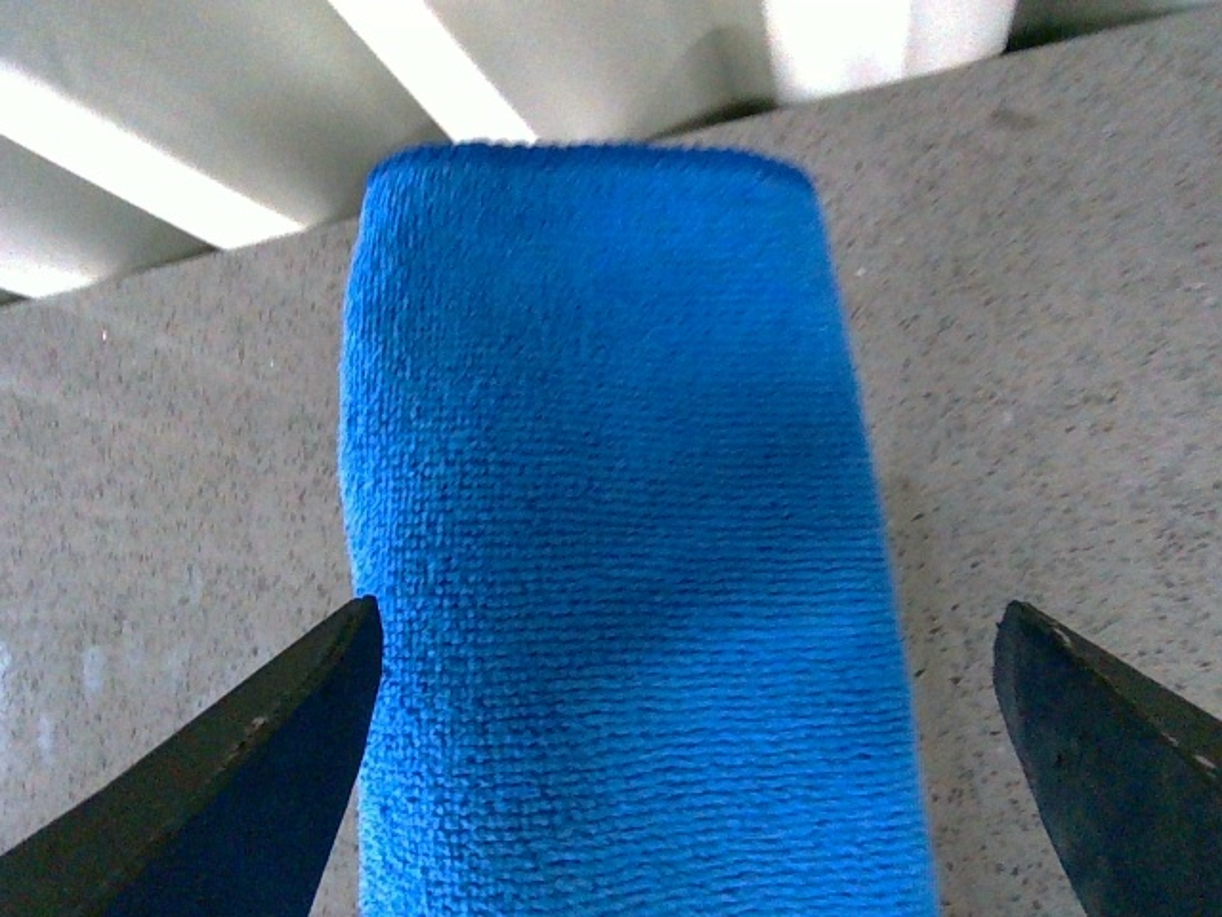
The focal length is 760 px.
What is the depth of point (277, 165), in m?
0.349
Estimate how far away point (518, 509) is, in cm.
13.5
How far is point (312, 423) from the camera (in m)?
0.352
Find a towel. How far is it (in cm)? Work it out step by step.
Location: (613, 574)
Opposite edges: (348, 548), (882, 521)
Span in pixels = sqrt((882 - 348)**2 + (548 - 521)**2) = 535 px
True span ~ 10.2 cm
Distance from the camera = focal length * true span / span in pixels = 760 * 10.2 / 535 = 14.5 cm
